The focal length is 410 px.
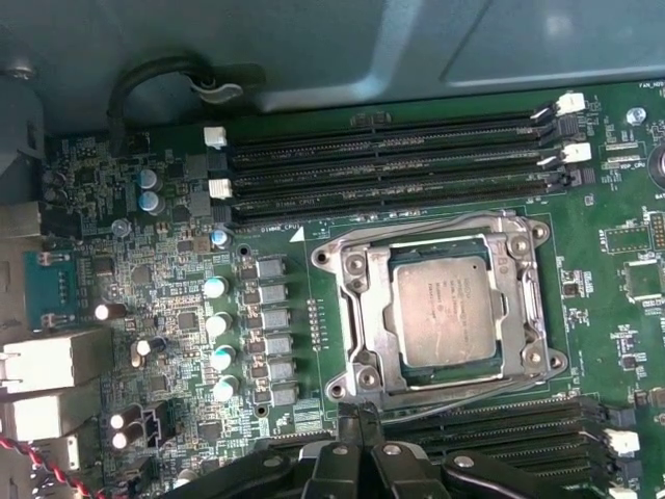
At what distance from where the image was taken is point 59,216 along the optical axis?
15.7cm

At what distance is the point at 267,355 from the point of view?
167mm

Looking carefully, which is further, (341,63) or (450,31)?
(341,63)

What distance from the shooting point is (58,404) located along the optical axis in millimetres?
140

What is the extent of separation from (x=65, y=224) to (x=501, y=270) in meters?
0.18

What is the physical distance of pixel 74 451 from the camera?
15.1 cm

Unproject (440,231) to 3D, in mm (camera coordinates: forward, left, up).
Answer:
(173, -45, 10)

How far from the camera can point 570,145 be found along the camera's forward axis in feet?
0.53

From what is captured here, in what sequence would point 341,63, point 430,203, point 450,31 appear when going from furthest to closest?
point 430,203, point 341,63, point 450,31

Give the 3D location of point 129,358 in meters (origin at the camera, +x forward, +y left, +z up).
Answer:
(0.168, 0.084, -0.043)

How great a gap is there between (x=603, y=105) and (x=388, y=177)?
0.10 metres

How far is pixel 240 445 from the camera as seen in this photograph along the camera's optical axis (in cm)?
16.8

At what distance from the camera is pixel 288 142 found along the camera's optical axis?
171mm

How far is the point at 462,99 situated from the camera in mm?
178

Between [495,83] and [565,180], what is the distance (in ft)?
0.17

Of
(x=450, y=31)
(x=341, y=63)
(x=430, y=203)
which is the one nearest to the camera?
(x=450, y=31)

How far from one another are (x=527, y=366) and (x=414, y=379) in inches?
1.84

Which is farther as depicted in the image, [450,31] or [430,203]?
[430,203]

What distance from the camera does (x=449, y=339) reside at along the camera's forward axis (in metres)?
0.17

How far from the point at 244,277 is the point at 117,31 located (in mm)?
94

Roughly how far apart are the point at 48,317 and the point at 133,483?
7.2 centimetres

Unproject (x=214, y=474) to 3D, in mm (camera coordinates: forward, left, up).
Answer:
(95, 28, -51)

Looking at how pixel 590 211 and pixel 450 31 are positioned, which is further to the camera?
pixel 590 211
